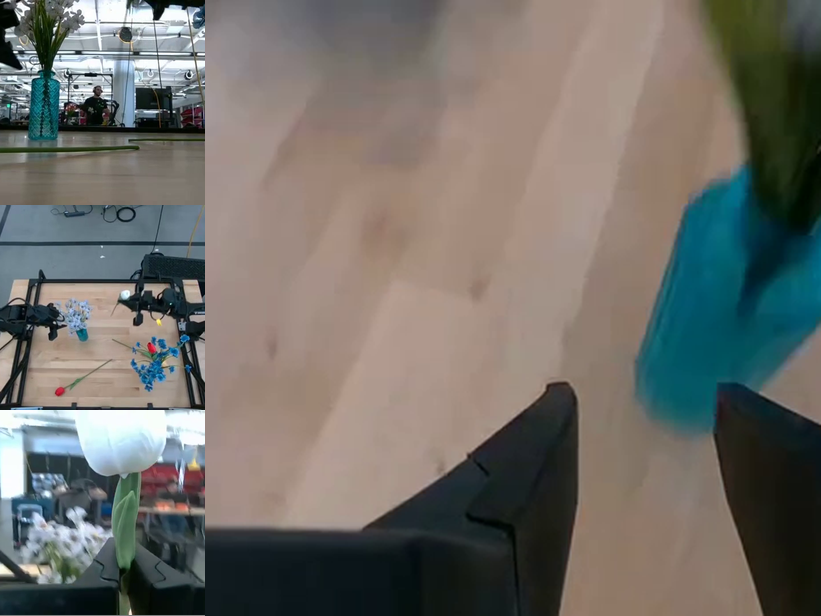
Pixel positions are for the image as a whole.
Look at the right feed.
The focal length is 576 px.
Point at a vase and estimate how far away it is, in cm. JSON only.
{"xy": [739, 305], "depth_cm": 17.1}
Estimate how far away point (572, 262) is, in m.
0.298
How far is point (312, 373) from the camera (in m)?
0.263
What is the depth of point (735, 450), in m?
0.096
